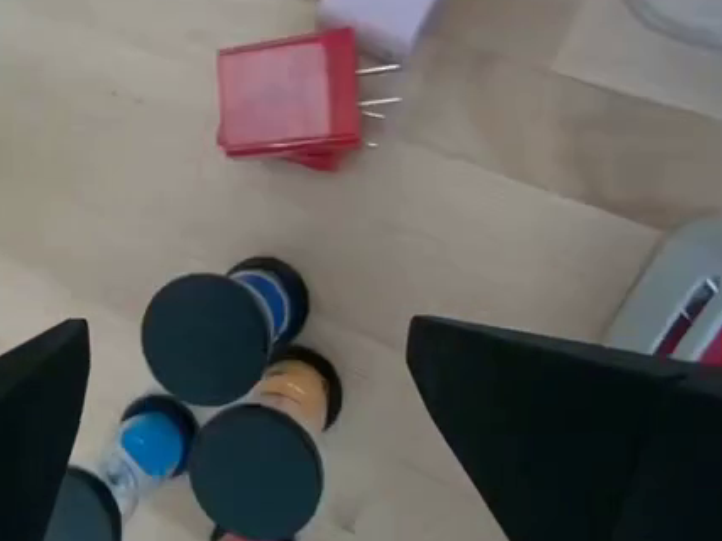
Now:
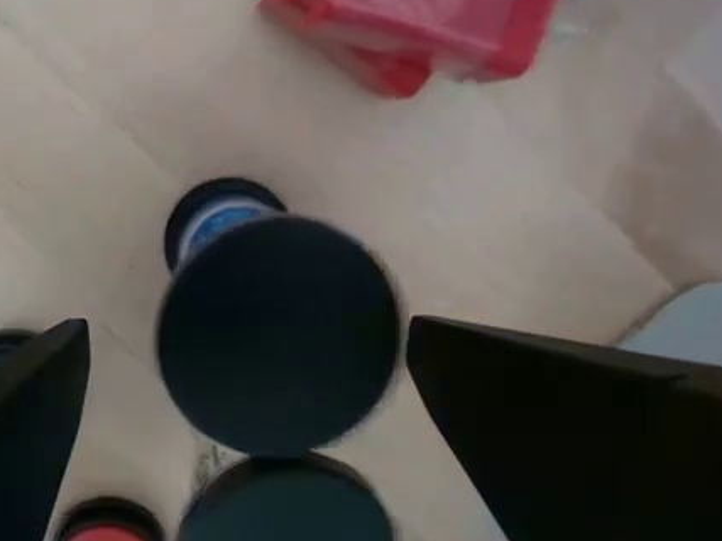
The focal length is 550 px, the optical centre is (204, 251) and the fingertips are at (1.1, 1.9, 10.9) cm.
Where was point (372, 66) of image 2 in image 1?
[299, 161]
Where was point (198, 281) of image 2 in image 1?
[153, 314]
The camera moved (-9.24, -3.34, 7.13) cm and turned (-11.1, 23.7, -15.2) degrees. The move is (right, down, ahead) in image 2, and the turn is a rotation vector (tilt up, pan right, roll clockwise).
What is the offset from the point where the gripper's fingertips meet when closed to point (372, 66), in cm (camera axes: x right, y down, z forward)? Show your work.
Same point in image 1: (299, 161)
Lens distortion: small
Without the rotation = (299, 161) rotated by (11.1, -23.7, 15.2) degrees = (106, 44)
Disparity in x = 106 - 372 = -266 px
Pixels from centre = 106 - 204 = -98 px
Depth = (focal length · move right - pixels from centre · move ahead) / disparity = (550 · (-9.24) - (-98) · 7.13) / (-266) = (-5082 - (-698.74)) / (-266) = -4383.26 / (-266) = 16.5 cm
Right of the camera = (x - centre x) · depth / focal length = (372 - 204) · 16.5 / 550 = 5.0 cm
Down from the camera = (y - centre y) · depth / focal length = (66 - 251) · 16.5 / 550 = -5.5 cm
From the fingertips = (right, down, depth) - fingertips = (5.0, -5.5, 16.5) - (1.1, 1.9, 10.9) = (3.9, -7.4, 5.6) cm
Is that point where the fingertips would close? no
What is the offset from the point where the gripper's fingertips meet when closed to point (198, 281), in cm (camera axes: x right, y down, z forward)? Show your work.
Same point in image 1: (153, 314)
Lens distortion: small
Without the rotation = (153, 314) rotated by (11.1, -23.7, 15.2) degrees = (-101, 157)
Disparity in x = -101 - 198 = -299 px
Pixels from centre = -101 - 204 = -305 px
Depth = (focal length · move right - pixels from centre · move ahead) / disparity = (550 · (-9.24) - (-305) · 7.13) / (-299) = (-5082 - (-2174.65)) / (-299) = -2907.35 / (-299) = 9.7 cm
Right of the camera = (x - centre x) · depth / focal length = (198 - 204) · 9.7 / 550 = -0.1 cm
Down from the camera = (y - centre y) · depth / focal length = (281 - 251) · 9.7 / 550 = 0.5 cm
From the fingertips = (right, down, depth) - fingertips = (-0.1, 0.5, 9.7) - (1.1, 1.9, 10.9) = (-1.2, -1.4, -1.2) cm
Is that point where the fingertips would close? maybe
